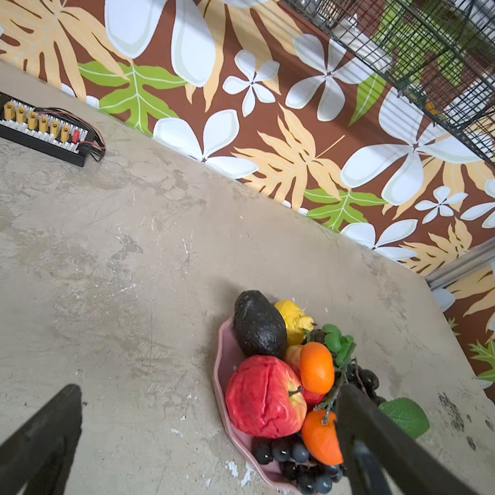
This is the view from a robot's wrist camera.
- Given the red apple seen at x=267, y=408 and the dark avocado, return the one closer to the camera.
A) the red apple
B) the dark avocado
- A) the red apple
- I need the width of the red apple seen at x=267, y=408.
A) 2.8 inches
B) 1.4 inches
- A) 2.8 inches
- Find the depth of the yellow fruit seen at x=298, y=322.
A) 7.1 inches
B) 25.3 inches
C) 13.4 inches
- C) 13.4 inches
